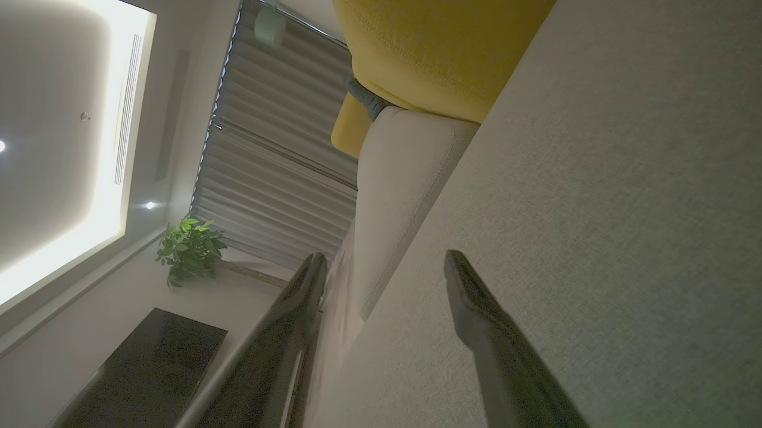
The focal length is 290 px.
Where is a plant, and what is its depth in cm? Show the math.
Pixel: (191, 244)
Edges: (156, 258), (220, 240)
Size in the image = √((220 - 156)² + (258 - 240)²) = 66 px
Physical size ≈ 73.4 cm
Distance = focal length · physical size / size in the image = 290 · 73.4 / 66 = 322.5 cm
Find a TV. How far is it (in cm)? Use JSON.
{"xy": [136, 394], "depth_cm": 216.3}
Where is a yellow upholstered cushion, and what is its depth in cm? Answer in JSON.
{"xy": [437, 49], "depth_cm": 47.2}
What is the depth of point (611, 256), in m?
0.161
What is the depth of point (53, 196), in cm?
222.8
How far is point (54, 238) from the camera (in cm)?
236.1
